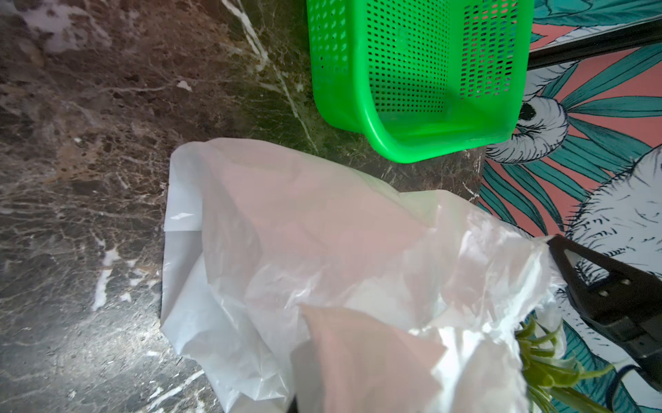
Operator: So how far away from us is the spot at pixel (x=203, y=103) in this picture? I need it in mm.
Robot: 180 millimetres
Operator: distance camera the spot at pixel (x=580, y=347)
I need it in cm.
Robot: 49.3 centimetres
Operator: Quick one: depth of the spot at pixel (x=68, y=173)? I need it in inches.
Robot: 5.5 inches
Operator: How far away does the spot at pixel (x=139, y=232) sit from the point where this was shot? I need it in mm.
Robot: 164 millimetres
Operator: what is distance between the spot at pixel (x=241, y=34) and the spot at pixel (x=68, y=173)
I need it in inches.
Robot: 5.9 inches
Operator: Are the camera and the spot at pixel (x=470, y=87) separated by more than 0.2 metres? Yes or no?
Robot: Yes
